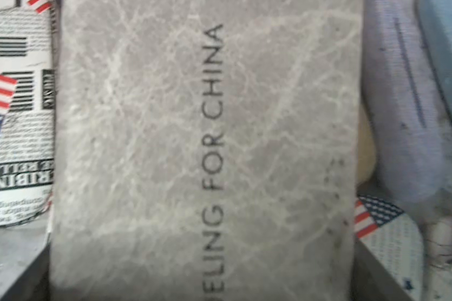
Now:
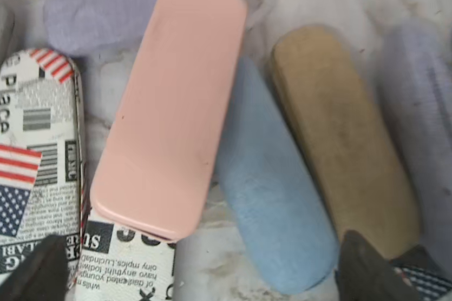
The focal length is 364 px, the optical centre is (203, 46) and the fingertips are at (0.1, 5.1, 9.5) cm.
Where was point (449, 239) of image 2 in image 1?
[402, 167]
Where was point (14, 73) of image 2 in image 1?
out of view
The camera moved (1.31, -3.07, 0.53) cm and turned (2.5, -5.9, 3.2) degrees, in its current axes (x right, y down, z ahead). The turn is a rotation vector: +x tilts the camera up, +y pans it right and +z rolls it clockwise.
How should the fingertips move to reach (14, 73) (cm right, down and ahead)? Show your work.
Match in image 1: out of view, so can't triangulate
Depth by eye ~ 27.3 cm
Right of the camera = (x - centre x) * depth / focal length = (14 - 203) * 27.3 / 364 = -14.2 cm
Down from the camera = (y - centre y) * depth / focal length = (73 - 46) * 27.3 / 364 = 2.0 cm
From the fingertips = (right, down, depth) - fingertips = (-14.2, 2.0, 27.3) - (0.1, 5.1, 9.5) = (-14.3, -3.1, 17.8) cm
Is that point where the fingertips would close? no
